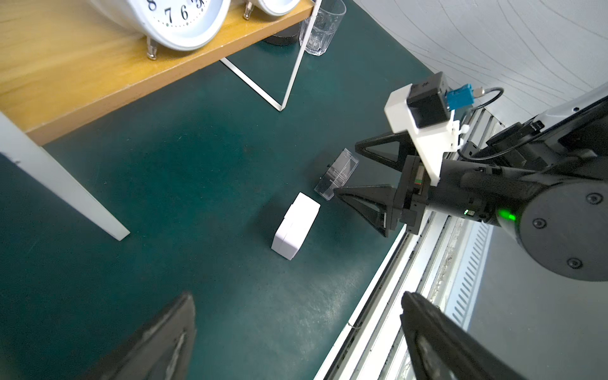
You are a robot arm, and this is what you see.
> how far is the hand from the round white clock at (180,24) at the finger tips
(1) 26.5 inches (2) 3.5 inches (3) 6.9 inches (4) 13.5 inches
3
